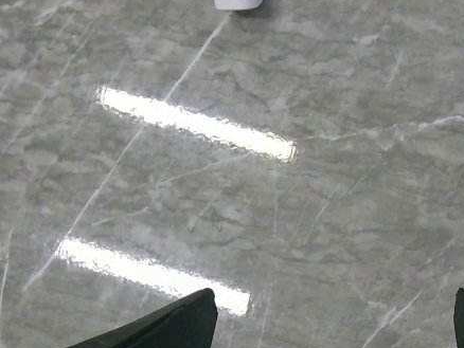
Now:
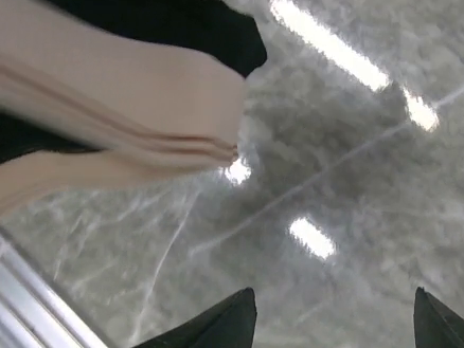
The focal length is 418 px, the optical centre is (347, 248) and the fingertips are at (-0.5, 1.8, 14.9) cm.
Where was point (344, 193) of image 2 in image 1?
[135, 179]
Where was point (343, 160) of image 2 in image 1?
[124, 153]
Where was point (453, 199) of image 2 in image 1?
[219, 148]
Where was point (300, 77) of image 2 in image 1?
[61, 102]
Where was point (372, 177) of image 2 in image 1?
[152, 157]
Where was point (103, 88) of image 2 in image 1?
out of view
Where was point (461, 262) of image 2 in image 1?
[246, 194]
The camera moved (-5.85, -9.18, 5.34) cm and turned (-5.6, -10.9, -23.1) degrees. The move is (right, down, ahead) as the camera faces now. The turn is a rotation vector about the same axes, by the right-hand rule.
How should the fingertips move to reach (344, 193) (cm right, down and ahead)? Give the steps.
In image 1: (135, 179)
Lens distortion: small
Corrected for the turn = (135, 179) rotated by (5.6, 10.9, 23.1) degrees = (270, 83)
Disparity in y = 83 - 193 = -110 px
Pixels from centre = 83 - 248 = -165 px
Depth = (focal length * move down - pixels from centre * move ahead) / disparity = (418 * (-9.18) - (-165) * 5.34) / (-110) = (-3837.24 - (-881.1)) / (-110) = -2956.14 / (-110) = 26.9 cm
Right of the camera = (x - centre x) * depth / focal length = (344 - 347) * 26.9 / 418 = -0.2 cm
Down from the camera = (y - centre y) * depth / focal length = (193 - 248) * 26.9 / 418 = -3.5 cm
Offset = (right, down, depth) - fingertips = (-0.2, -3.5, 26.9) - (-0.5, 1.8, 14.9) = (0.3, -5.3, 12.0) cm
If I closed now, would that point be between the fingertips? no
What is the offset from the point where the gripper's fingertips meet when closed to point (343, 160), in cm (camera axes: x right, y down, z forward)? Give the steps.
In image 1: (124, 153)
Lens distortion: small
Corrected for the turn = (124, 153) rotated by (5.6, 10.9, 23.1) degrees = (270, 55)
Disparity in y = 55 - 160 = -105 px
Pixels from centre = 55 - 248 = -193 px
Depth = (focal length * move down - pixels from centre * move ahead) / disparity = (418 * (-9.18) - (-193) * 5.34) / (-105) = (-3837.24 - (-1030.62)) / (-105) = -2806.62 / (-105) = 26.7 cm
Right of the camera = (x - centre x) * depth / focal length = (343 - 347) * 26.7 / 418 = -0.3 cm
Down from the camera = (y - centre y) * depth / focal length = (160 - 248) * 26.7 / 418 = -5.6 cm
Offset = (right, down, depth) - fingertips = (-0.3, -5.6, 26.7) - (-0.5, 1.8, 14.9) = (0.2, -7.4, 11.8) cm
If I closed now, would that point be between the fingertips? no
